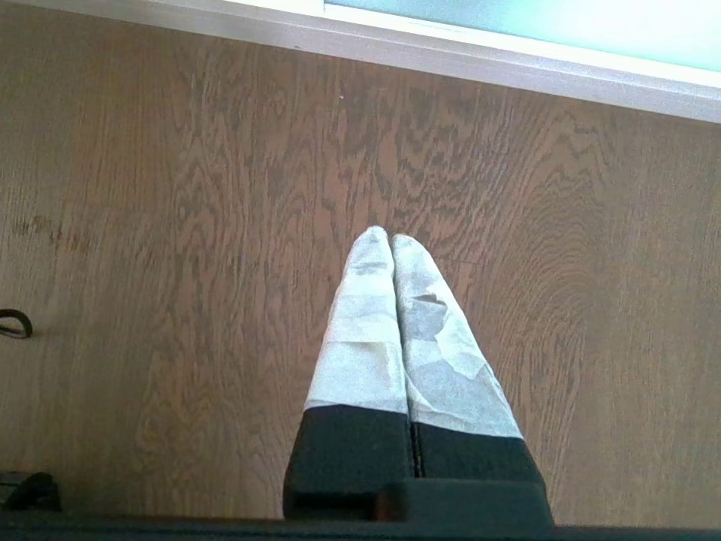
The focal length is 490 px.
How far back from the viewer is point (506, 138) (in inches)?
22.98

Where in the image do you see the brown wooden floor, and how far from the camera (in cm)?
[160,188], 55.7 cm

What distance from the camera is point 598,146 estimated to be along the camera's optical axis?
23.35 inches

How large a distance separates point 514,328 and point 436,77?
1.042ft

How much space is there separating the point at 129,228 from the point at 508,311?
0.46m

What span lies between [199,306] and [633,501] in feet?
1.95

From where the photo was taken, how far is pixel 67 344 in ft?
1.80

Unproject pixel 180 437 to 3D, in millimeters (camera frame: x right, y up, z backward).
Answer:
(-215, -199, -562)

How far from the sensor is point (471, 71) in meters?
0.56

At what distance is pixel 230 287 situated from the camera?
56.4cm

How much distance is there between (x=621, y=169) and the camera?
597 millimetres

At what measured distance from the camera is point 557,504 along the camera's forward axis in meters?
0.60

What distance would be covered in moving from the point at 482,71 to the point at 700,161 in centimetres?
29.9

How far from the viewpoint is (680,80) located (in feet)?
1.69

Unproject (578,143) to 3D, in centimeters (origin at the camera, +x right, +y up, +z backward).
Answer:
(26.5, 15.4, -59.1)
